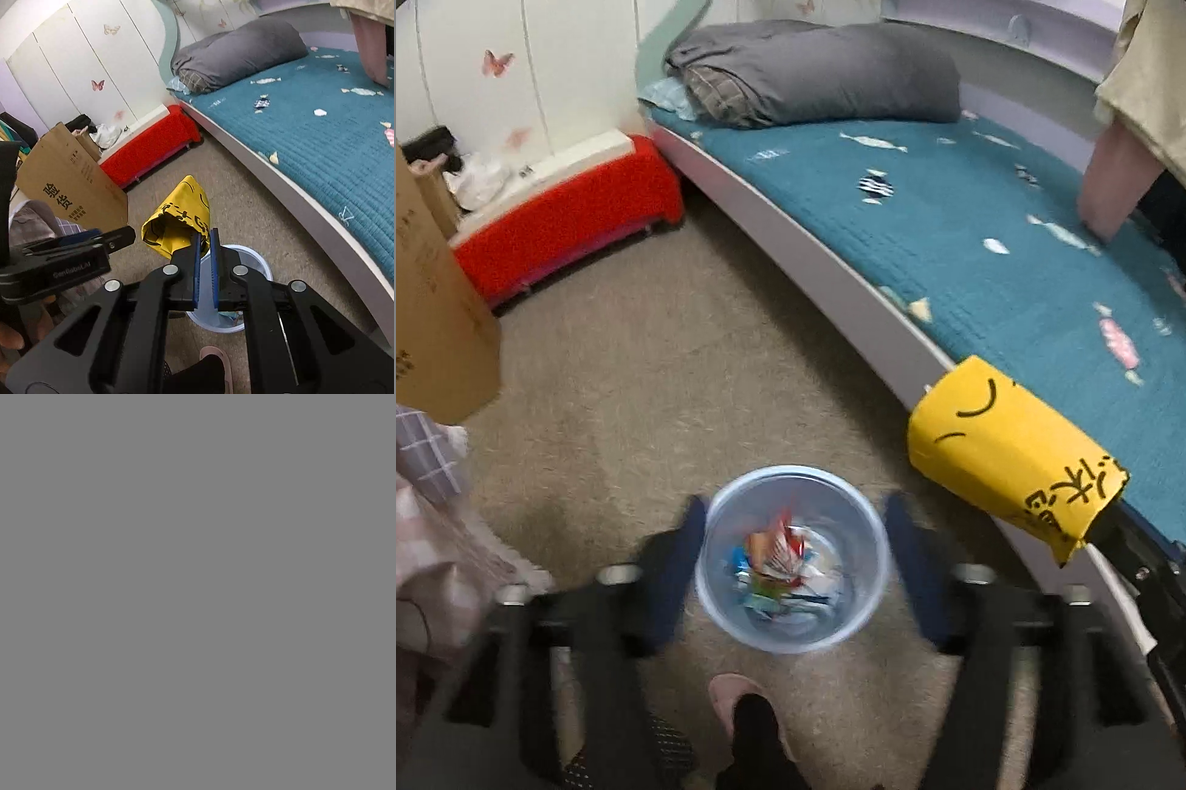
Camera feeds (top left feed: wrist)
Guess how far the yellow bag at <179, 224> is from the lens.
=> 0.129 meters
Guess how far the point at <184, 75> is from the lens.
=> 0.943 meters
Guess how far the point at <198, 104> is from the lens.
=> 0.925 meters
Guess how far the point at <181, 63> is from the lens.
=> 1.051 meters
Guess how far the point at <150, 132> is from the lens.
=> 1.292 meters
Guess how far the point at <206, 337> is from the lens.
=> 0.581 meters
